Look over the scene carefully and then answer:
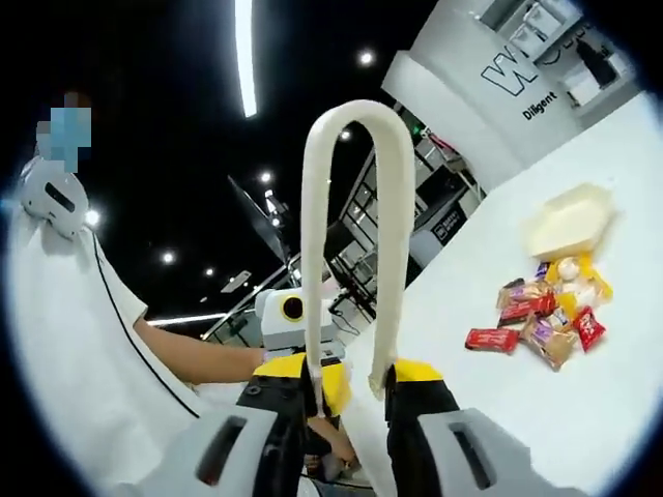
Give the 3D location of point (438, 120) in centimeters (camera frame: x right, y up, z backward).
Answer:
(114.4, 166.6, -207.1)

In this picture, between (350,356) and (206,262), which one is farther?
(206,262)

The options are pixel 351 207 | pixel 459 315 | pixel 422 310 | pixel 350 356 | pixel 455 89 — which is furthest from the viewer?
pixel 351 207

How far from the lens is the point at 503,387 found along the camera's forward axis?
153mm

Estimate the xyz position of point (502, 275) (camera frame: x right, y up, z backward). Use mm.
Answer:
(298, -33, -330)

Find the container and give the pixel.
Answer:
[570,223]

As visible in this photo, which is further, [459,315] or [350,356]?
[350,356]

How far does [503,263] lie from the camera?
0.360 meters

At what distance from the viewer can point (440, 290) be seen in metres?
0.516

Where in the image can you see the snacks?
(544,316)

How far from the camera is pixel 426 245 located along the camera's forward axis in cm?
233.4

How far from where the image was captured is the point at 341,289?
0.881 meters

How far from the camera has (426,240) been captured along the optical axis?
2.288 meters

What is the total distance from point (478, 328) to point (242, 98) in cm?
222.5

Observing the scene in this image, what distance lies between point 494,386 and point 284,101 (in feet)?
10.346

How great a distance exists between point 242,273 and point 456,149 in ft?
16.497

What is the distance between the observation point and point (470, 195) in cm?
228.7

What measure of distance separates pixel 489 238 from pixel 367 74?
3312mm

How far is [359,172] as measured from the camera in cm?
501.9
